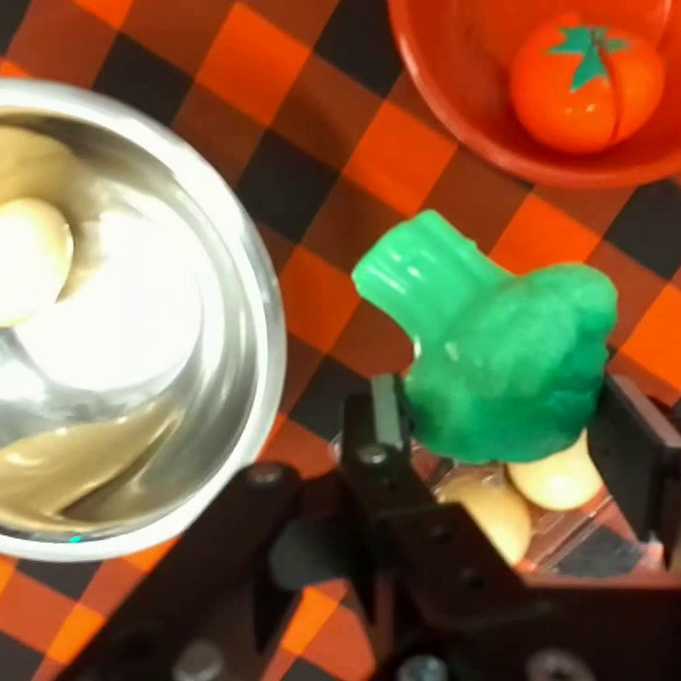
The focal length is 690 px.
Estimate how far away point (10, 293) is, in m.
0.309
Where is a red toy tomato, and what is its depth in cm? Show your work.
Position in the image: (588, 77)
Edge pixels: (512, 63), (653, 111)
Apparent size = √((653 - 512)² + (111 - 63)²) = 149 px
Actual size ≈ 5.9 cm
Depth = focal length · actual size / apparent size = 690 · 5.9 / 149 = 27.3 cm
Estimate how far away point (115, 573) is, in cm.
38.9
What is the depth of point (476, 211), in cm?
33.1
